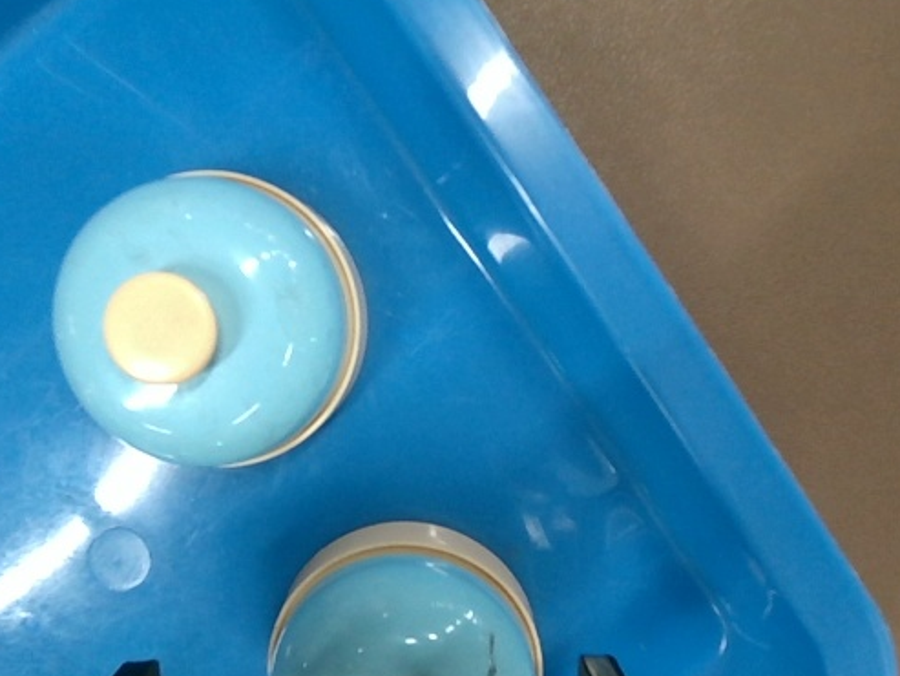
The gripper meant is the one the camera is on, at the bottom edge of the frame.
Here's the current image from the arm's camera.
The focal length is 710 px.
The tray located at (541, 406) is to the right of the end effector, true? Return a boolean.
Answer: True
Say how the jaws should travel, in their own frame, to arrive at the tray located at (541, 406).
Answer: 1.6 inches to the right / 2.4 inches up / 0.3 inches forward
